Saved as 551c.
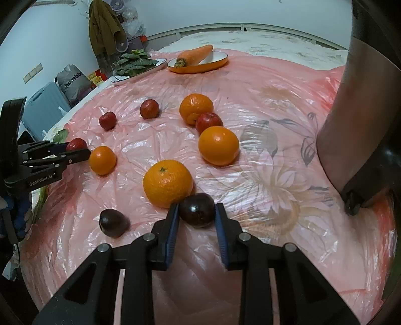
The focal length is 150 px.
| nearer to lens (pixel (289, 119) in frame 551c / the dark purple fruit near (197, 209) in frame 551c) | the dark purple fruit near (197, 209) in frame 551c |
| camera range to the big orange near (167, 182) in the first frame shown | 121 mm |
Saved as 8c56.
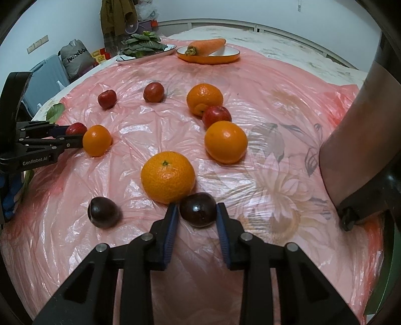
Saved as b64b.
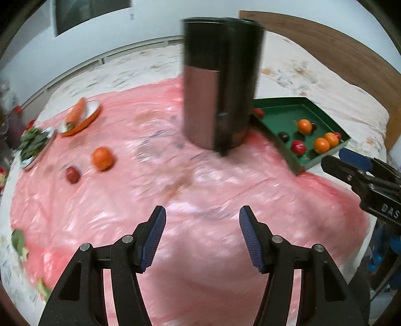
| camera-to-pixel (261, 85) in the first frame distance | 232 mm |
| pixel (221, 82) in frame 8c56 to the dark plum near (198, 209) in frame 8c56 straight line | 217 mm |
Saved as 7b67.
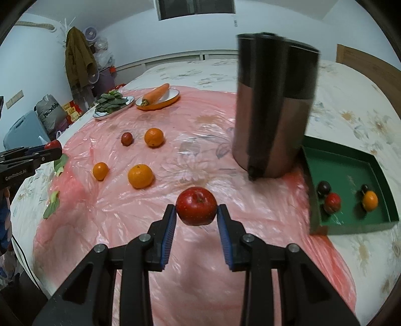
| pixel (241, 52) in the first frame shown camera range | 372 mm |
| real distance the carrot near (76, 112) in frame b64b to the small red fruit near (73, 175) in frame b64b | 250 mm |
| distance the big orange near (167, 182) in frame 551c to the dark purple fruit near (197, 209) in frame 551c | 33 mm |
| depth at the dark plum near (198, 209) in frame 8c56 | 104 mm |
